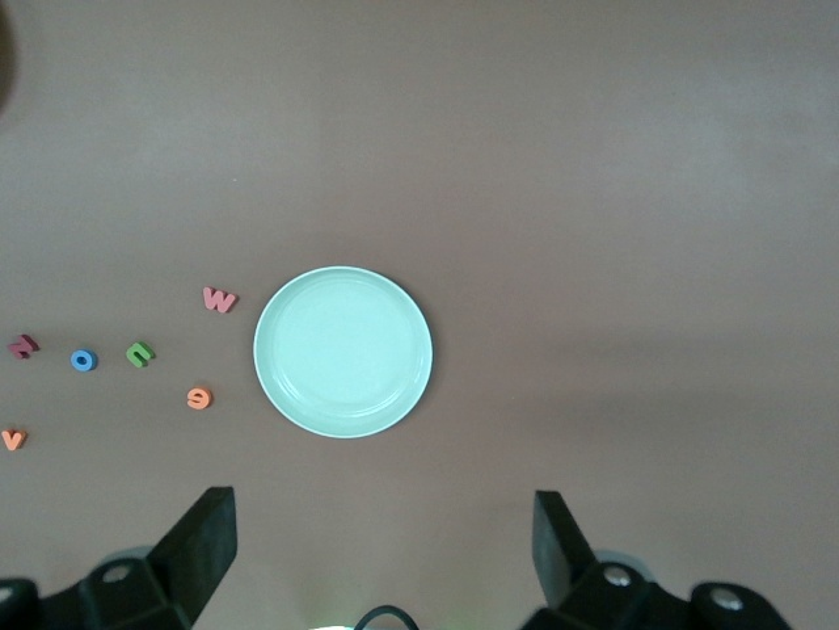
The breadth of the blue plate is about 7.8 inches.
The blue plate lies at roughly 23.0 inches from the camera.
